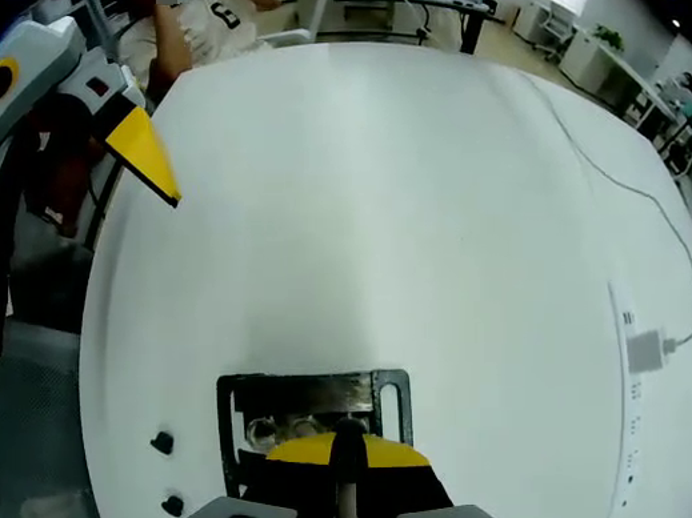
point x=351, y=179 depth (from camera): 25.1 centimeters
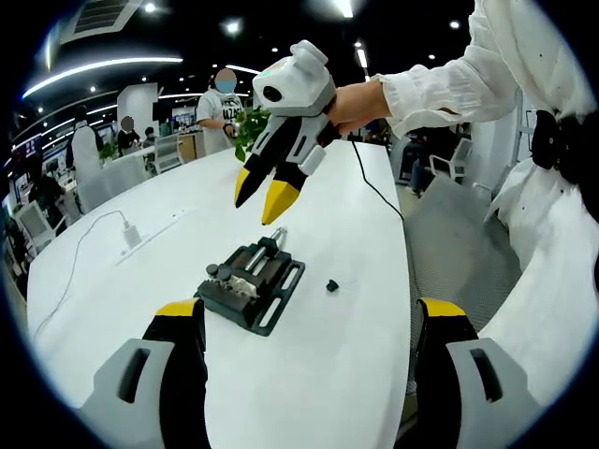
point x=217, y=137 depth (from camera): 150.4 centimeters
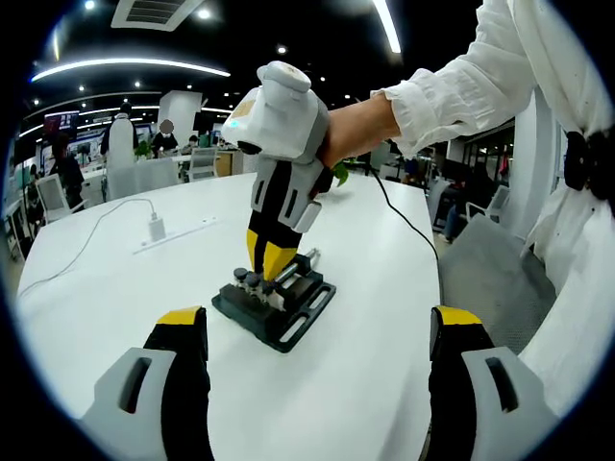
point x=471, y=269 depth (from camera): 31.2 centimeters
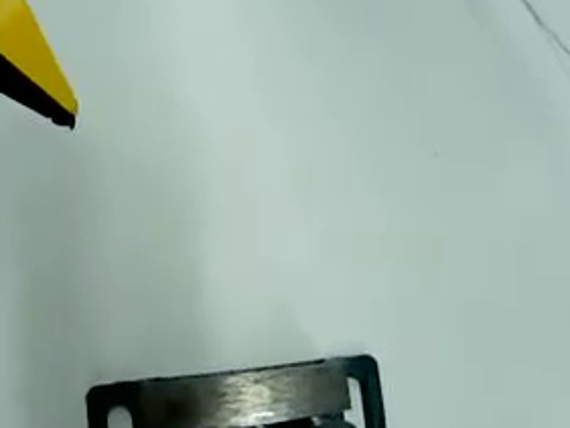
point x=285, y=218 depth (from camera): 22.8 centimeters
